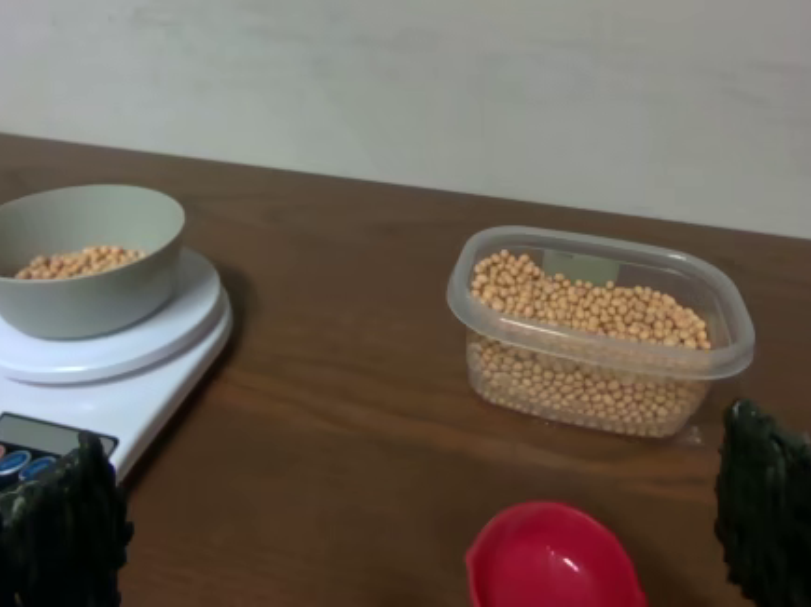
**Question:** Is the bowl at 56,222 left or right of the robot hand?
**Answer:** Left, I think.

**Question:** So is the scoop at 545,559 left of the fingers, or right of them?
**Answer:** Right, as far as I can tell.

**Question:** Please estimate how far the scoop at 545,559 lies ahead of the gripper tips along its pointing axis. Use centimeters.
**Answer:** Close to 10.9 cm.

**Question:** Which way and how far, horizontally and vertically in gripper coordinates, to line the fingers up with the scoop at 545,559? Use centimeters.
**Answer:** The gripper should go 6.0 cm to the right and 14.6 cm down.

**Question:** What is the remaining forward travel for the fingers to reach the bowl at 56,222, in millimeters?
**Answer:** About 288 mm.

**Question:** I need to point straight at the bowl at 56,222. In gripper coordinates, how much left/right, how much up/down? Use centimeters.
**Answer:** The in-plane displacement from the gripper axis to the bowl at 56,222 amounts to 22.1 cm to the left and 6.1 cm down.

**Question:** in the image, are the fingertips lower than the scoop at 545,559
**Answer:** No.

